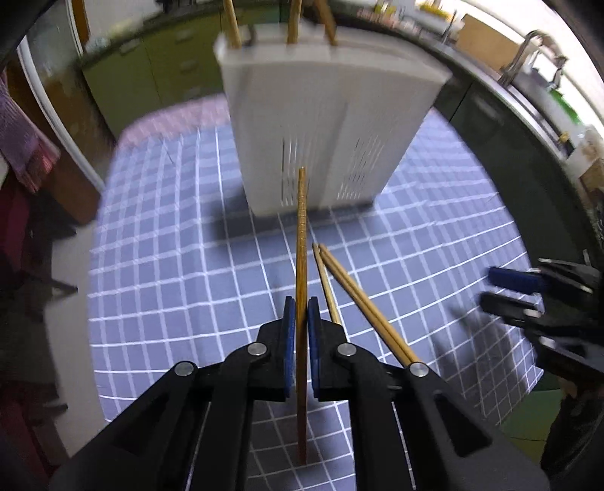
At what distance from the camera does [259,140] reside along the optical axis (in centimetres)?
13.5

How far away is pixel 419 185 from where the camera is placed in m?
0.263

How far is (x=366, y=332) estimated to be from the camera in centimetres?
18.8

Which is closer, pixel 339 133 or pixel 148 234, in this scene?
pixel 339 133

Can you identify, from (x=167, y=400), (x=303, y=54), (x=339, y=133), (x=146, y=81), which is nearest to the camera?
(x=167, y=400)

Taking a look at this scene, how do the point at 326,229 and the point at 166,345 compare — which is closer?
the point at 166,345

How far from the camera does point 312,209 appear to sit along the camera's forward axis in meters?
0.232

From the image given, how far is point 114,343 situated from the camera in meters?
0.160

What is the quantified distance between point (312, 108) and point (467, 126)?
30.96 inches

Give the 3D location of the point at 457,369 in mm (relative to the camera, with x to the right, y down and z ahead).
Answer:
(163, 126, 174)

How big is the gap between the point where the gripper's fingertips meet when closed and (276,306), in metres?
0.067

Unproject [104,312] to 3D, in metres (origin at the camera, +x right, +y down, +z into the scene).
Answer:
(-0.203, 0.068, 0.170)

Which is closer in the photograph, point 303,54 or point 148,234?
point 303,54

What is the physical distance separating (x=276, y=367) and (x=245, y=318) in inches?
4.72

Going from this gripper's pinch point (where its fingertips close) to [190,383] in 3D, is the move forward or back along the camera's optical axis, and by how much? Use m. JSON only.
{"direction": "back", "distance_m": 0.072}

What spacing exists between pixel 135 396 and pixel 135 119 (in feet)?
5.509

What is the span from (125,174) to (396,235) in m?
0.353

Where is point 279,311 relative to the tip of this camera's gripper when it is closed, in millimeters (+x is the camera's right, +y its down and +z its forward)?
(-16, 20, 61)

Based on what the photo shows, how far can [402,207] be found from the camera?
24.5cm

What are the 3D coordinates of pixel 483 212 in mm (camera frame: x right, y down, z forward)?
(272, -52, 261)

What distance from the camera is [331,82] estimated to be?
0.102m

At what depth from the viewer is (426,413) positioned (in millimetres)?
46

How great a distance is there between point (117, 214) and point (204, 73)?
1.484 m

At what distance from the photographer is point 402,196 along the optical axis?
0.827 ft

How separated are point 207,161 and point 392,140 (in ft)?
0.689

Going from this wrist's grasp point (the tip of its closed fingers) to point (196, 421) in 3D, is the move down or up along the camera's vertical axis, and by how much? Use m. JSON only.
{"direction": "down", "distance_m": 0.020}

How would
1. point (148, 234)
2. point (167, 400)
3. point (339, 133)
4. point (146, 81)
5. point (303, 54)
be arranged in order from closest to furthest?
point (167, 400) < point (303, 54) < point (339, 133) < point (148, 234) < point (146, 81)
